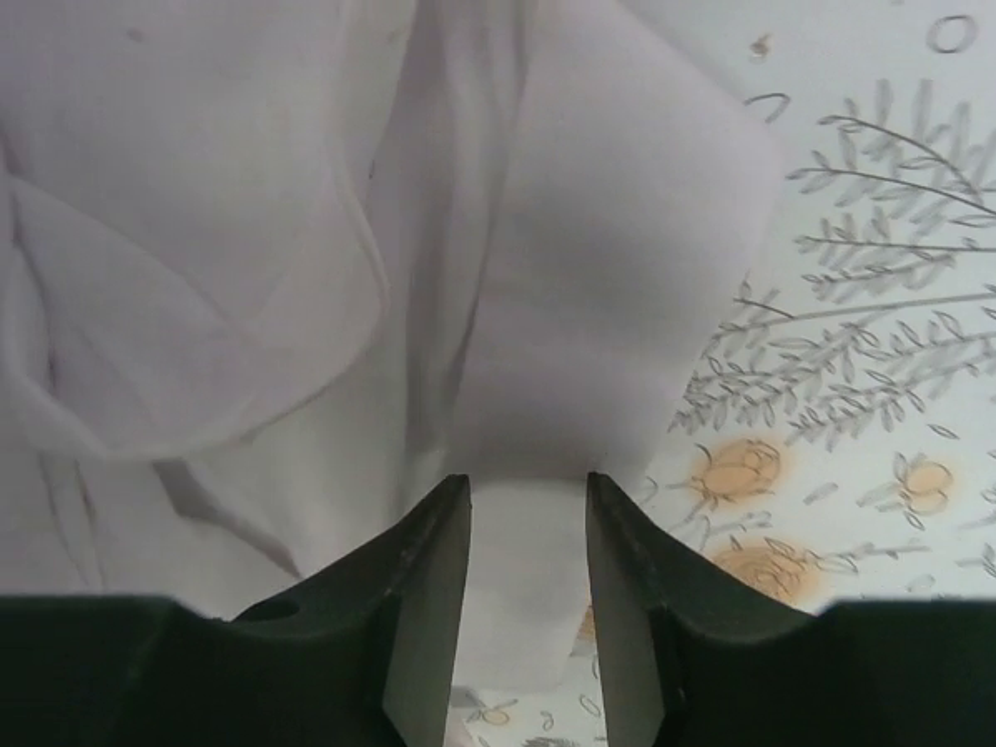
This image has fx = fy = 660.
Question: Verify: TCP axis passes within 3 cm of the white fabric at (571, 187).
(A) No (B) Yes
Answer: A

Question: Would the white fabric at (571, 187) remain out ahead of the end effector after it moves 8 cm forward?
(A) Yes (B) No
Answer: B

